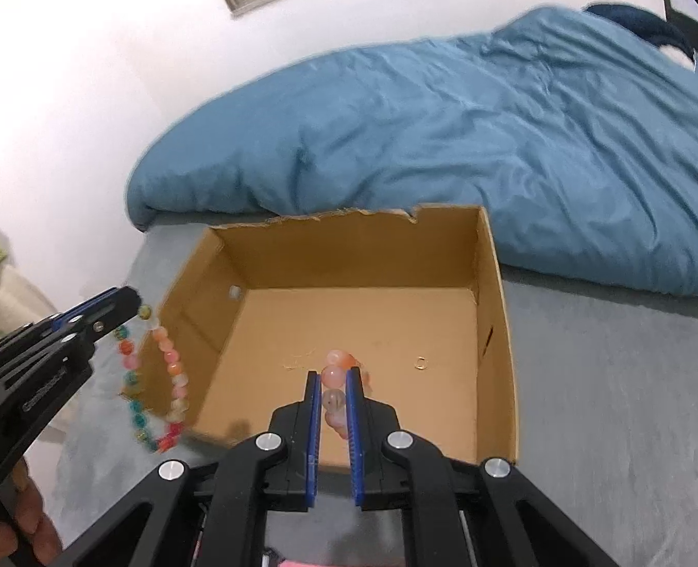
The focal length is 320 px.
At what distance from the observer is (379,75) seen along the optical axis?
0.455 m

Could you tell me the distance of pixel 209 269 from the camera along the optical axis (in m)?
0.343

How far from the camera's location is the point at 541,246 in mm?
288

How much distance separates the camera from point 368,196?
0.365 metres

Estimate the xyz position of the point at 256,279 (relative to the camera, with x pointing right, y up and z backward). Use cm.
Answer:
(-12.1, 0.5, -40.4)

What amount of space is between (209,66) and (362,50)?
4.507 ft

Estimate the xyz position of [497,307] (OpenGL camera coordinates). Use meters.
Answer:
(0.105, -0.016, -0.207)

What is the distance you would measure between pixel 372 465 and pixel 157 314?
27.1 centimetres

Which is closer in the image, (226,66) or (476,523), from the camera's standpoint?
(476,523)

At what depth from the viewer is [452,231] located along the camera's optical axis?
29.4cm

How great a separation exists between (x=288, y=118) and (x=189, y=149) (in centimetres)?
23.2

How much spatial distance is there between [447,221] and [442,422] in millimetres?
185

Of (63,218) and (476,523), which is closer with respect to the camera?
(476,523)

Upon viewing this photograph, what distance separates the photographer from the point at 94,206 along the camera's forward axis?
3.484ft

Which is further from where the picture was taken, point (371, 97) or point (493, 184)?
point (371, 97)

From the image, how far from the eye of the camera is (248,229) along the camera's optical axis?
0.338m

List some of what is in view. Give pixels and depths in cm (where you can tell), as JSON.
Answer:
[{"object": "cardboard box", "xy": [497, 345], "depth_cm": 20.5}, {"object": "orange bead bracelet", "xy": [342, 360]}]

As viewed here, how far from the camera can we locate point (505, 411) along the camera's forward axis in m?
0.164
